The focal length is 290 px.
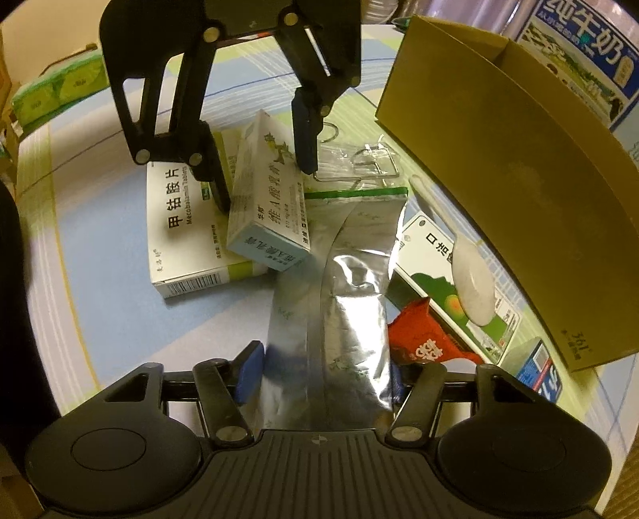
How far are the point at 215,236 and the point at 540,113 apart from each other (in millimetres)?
216

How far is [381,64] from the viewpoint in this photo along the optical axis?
331 millimetres

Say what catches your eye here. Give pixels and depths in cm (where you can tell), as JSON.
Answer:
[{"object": "long silver foil pouch", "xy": [343, 300]}, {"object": "flat white-and-green box", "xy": [187, 227], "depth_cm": 16.2}, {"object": "milk carton case", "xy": [578, 48]}]

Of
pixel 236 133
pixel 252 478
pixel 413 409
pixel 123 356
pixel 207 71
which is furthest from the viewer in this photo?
pixel 236 133

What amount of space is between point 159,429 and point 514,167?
23.1 centimetres

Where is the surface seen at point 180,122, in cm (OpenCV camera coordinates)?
(-5.5, -6.1, 10.0)

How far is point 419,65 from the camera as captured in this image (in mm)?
194

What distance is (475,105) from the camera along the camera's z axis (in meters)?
0.17

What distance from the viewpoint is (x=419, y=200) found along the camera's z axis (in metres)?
0.23

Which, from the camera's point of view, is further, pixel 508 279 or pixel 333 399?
pixel 508 279

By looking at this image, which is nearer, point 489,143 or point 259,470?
point 259,470

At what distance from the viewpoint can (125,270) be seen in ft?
0.55

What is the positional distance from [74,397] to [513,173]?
32.5 cm

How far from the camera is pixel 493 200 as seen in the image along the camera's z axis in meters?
0.19

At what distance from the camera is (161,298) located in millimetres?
166

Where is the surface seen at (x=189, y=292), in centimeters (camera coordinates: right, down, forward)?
(-7.8, 1.1, 17.0)

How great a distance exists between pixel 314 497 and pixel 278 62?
396 mm

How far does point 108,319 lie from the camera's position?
153mm
